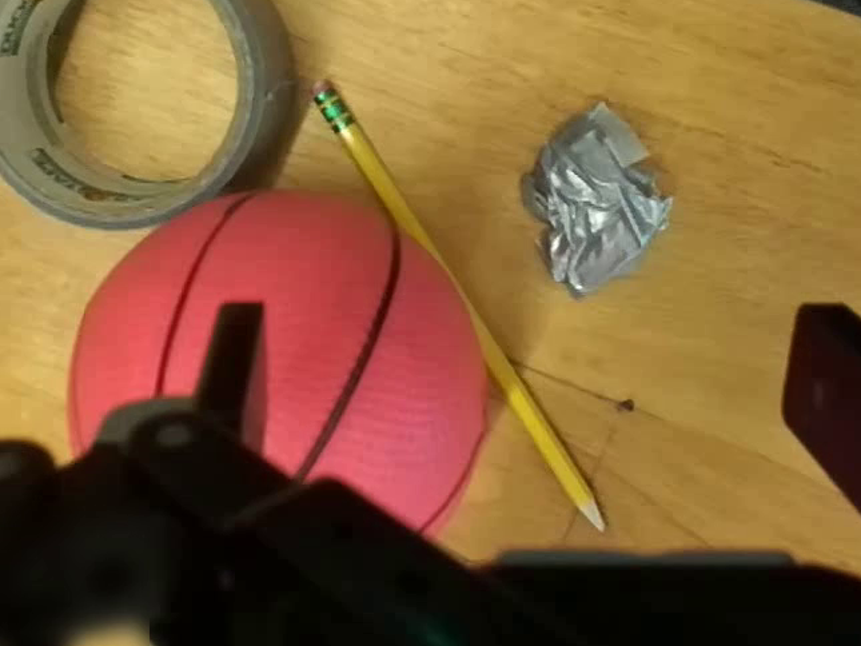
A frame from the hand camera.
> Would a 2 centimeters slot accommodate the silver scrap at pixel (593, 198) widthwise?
no
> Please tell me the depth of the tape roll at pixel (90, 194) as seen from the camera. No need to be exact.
31 centimeters
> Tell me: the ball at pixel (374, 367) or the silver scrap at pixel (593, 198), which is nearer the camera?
the ball
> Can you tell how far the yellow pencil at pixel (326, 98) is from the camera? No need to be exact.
32 centimeters
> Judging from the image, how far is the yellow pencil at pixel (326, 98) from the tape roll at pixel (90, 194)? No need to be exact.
8 centimeters
